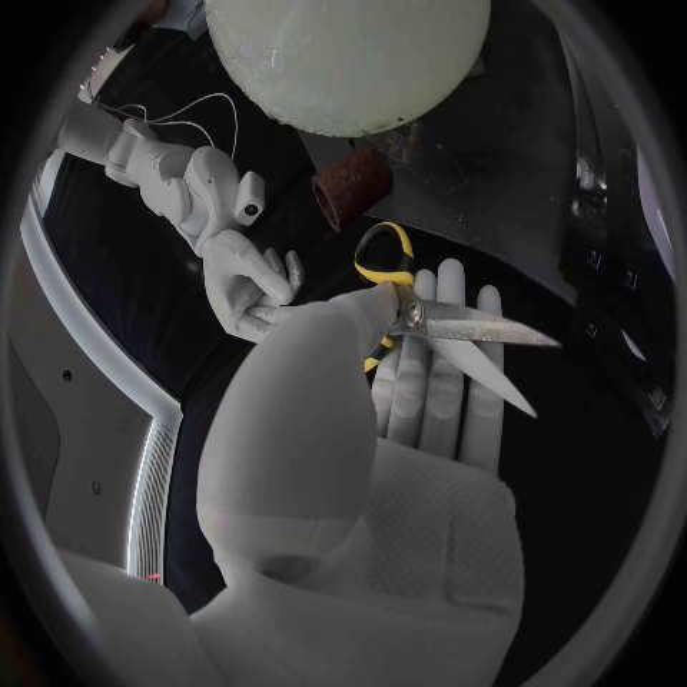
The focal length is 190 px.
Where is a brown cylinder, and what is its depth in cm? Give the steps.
Location: (347, 189)
Edge pixels: (336, 162), (370, 207)
Span in pixels = √((370 - 336)² + (207 - 162)²) = 56 px
True span ≈ 7.5 cm
Distance from the camera = focal length · true span / span in pixels = 190 · 7.5 / 56 = 25.4 cm
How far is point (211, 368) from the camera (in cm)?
117.5
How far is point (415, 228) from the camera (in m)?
0.29
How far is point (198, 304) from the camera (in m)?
1.02
